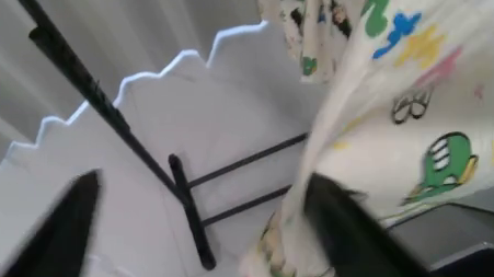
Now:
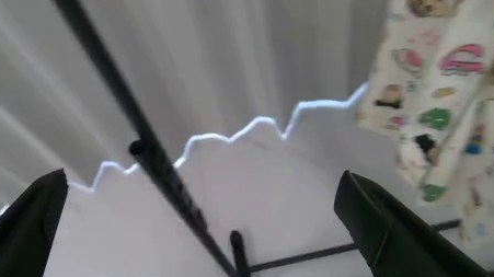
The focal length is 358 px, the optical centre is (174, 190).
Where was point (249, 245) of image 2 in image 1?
[186, 165]
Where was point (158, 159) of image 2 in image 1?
[59, 46]
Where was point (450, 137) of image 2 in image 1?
[306, 4]
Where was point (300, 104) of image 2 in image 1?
[219, 34]
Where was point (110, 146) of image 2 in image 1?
[46, 97]
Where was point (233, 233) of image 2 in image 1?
[171, 157]
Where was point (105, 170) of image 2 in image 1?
[47, 125]
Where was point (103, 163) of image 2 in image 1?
[44, 119]
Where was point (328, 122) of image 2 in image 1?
[245, 46]
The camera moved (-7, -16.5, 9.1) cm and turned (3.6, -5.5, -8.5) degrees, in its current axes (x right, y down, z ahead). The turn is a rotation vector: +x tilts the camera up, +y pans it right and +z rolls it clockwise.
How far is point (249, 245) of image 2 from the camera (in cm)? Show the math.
Same point in image 1: (186, 165)
Lens distortion: small
With the camera's turn undone = (186, 165) rotated by (-3.6, 5.5, 8.5) degrees = (222, 192)
Shift in y = 192 - 245 = -53 px
Pixels from centre = 192 - 190 = 2 px
Depth = (focal length · move down - pixels from centre · move ahead) / shift = (358 · (-16.5) - 2 · 9.1) / (-53) = (-5907 - 18.2) / (-53) = -5925.2 / (-53) = 111.8 cm
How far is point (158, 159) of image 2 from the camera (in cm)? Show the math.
Same point in image 1: (59, 46)
Lens distortion: small
With the camera's turn undone = (59, 46) rotated by (-3.6, 5.5, 8.5) degrees = (118, 62)
Shift in y = 62 - 159 = -97 px
Pixels from centre = 62 - 190 = -128 px
Depth = (focal length · move down - pixels from centre · move ahead) / shift = (358 · (-16.5) - (-128) · 9.1) / (-97) = (-5907 - (-1164.8)) / (-97) = -4742.2 / (-97) = 48.9 cm
